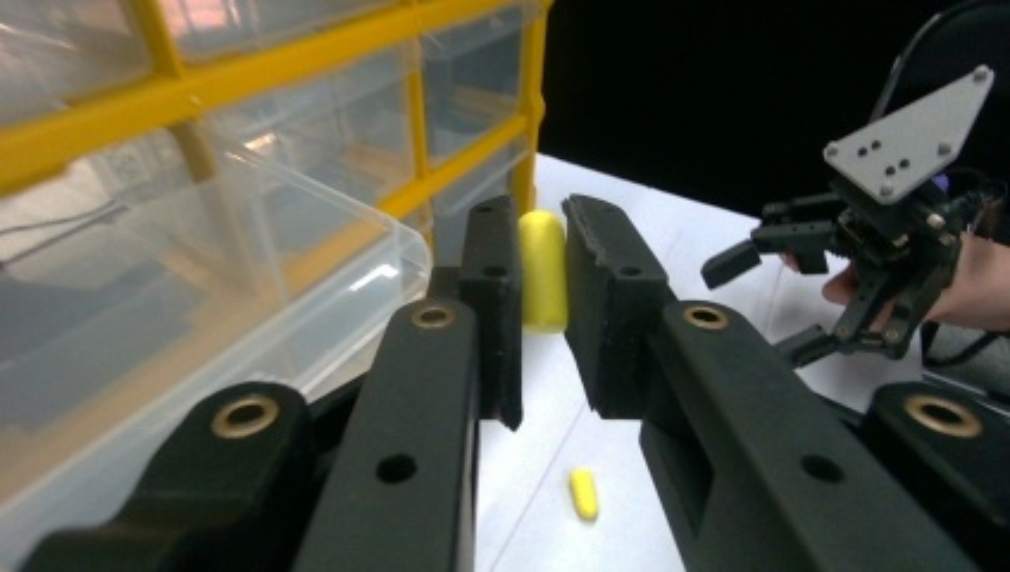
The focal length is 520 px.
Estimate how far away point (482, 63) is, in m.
0.328
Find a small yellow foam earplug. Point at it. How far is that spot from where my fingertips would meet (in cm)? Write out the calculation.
Where the fingertips would meet: at (528, 263), depth ≈ 10.8 cm
Small yellow foam earplug: at (544, 272), depth ≈ 10.2 cm
Ahead = object depth - fingertip depth = 10.2 - 10.8 = -0.6 cm
Right of the fingertips ≈ 0.3 cm
Down from the fingertips ≈ 0.2 cm
Straight-line distance = sqrt(ahead^2 + right^2 + down^2) = sqrt((-0.6)^2 + 0.3^2 + 0.2^2) = 0.7 cm
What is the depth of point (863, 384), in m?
0.363
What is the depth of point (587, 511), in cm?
27.8
